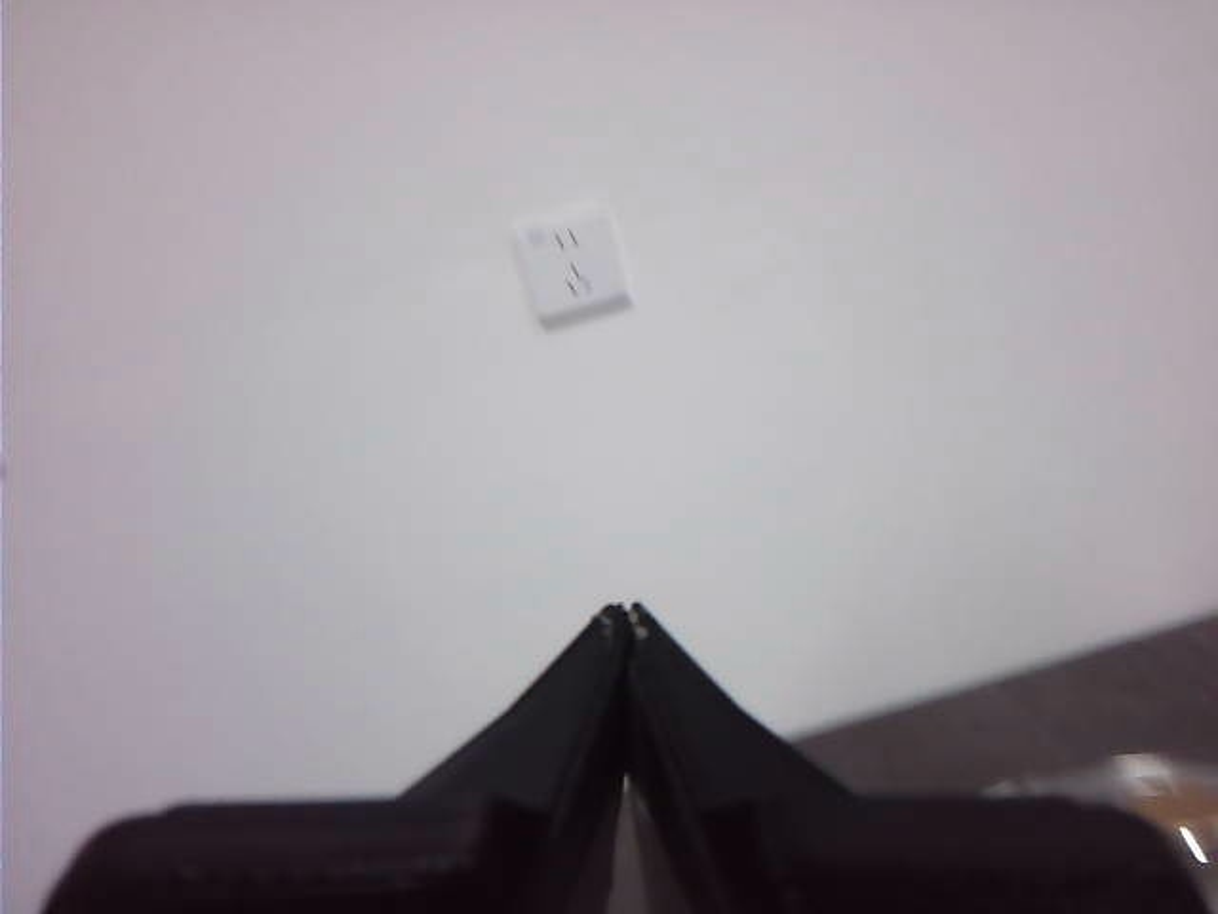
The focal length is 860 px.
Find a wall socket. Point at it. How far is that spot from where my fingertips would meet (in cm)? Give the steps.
Where the fingertips would meet: pixel (622, 632), depth ≈ 13.3 cm
Wall socket: pixel (571, 267), depth ≈ 83.1 cm
Ahead = object depth - fingertip depth = 83.1 - 13.3 = 69.8 cm
Right of the fingertips ≈ -4.9 cm
Down from the fingertips ≈ -21.0 cm
Distance = √(ahead² + right² + down²) = √(69.8² + (-4.9)² + (-21.0)²) = 73.1 cm
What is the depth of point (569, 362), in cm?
84.0
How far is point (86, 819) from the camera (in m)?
0.843
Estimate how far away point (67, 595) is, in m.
0.820
